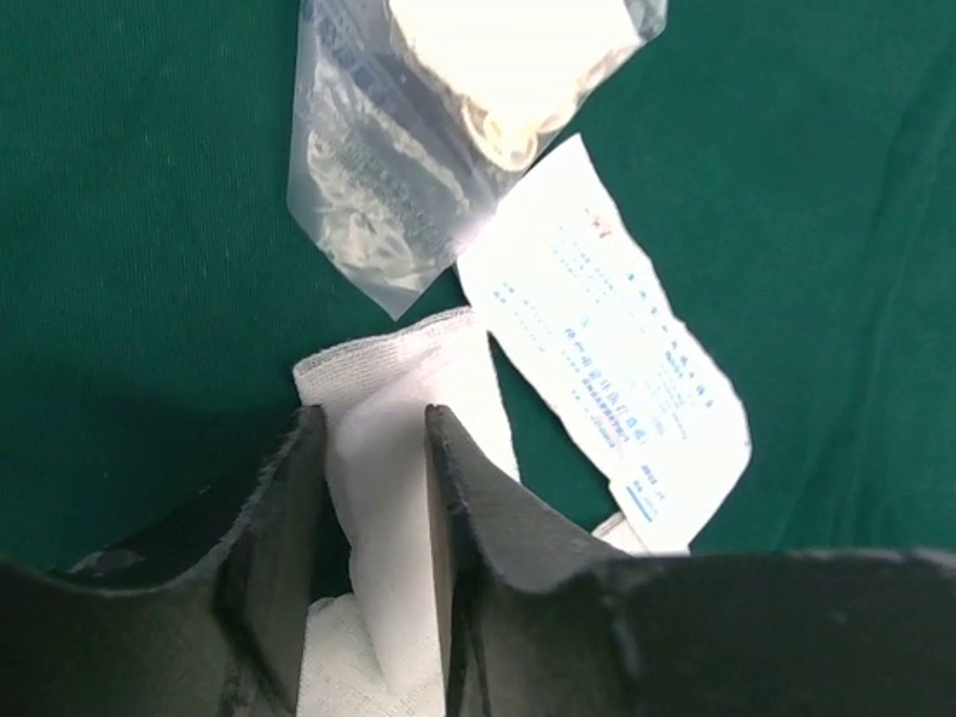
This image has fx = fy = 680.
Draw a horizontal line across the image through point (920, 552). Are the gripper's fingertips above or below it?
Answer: The gripper's fingertips appear above point (920, 552) in the image.
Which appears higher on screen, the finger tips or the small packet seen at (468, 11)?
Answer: The small packet seen at (468, 11) is higher in the image.
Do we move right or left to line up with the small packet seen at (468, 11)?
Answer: Confirmed: right.
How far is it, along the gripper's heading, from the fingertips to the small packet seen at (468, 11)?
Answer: 7.6 cm forward.
